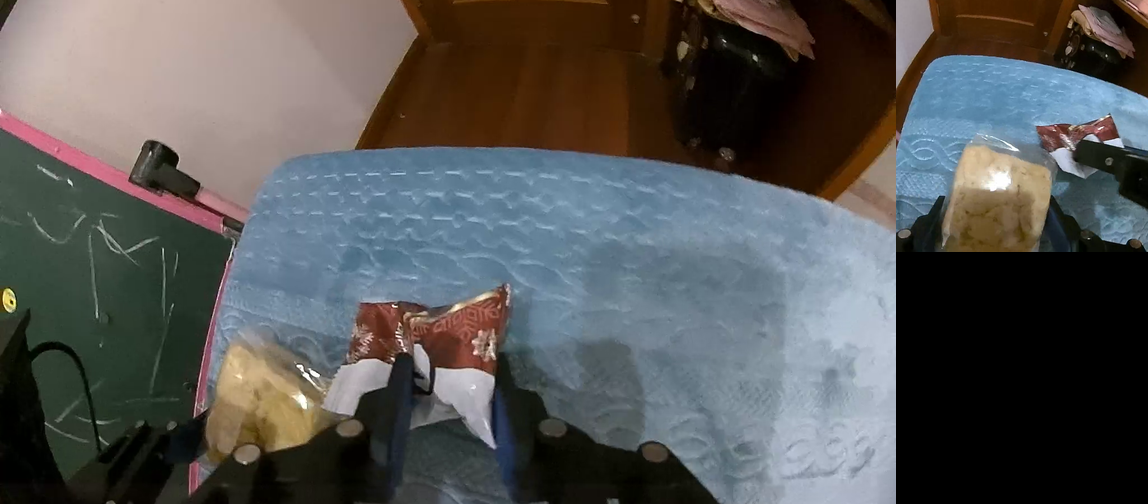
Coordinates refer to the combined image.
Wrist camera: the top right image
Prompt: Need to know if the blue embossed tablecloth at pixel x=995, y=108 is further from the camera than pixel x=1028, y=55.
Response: nope

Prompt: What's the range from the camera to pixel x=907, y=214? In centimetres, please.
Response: 9.4 cm from the camera.

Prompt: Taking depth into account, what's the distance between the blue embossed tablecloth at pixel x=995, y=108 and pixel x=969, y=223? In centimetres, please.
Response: Around 9.5 cm.

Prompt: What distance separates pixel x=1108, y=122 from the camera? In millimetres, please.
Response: Around 142 mm.

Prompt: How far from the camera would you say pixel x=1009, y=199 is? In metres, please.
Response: I'd say 0.091 m.

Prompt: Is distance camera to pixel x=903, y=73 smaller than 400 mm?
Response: nope

